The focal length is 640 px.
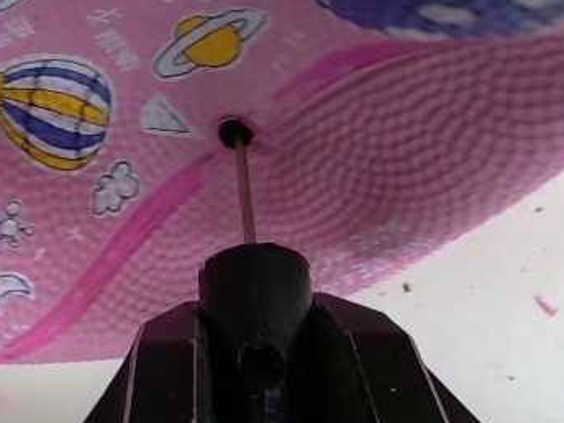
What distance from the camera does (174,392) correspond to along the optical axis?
0.070 meters

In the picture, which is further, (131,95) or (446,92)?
(131,95)

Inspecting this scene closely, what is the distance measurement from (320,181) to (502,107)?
0.034 metres

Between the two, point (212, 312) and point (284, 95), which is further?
point (284, 95)

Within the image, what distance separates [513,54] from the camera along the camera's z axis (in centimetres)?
8.7

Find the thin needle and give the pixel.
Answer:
[243, 195]

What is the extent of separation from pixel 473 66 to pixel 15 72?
3.18 inches

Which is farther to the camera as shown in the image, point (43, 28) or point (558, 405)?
point (558, 405)

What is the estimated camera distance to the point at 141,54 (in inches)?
4.63

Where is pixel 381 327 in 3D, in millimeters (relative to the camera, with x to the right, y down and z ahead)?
(13, 15, 84)

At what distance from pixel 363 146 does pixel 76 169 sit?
5.6 centimetres

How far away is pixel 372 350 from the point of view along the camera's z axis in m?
0.078

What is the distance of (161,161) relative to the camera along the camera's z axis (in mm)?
123

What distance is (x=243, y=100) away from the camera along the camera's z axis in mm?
118

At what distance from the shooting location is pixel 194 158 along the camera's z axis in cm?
12.3

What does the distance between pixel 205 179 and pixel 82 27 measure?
1.40 inches

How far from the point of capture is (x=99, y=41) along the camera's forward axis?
4.62 inches

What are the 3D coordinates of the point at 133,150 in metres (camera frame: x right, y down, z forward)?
(-0.029, -0.012, 0.123)
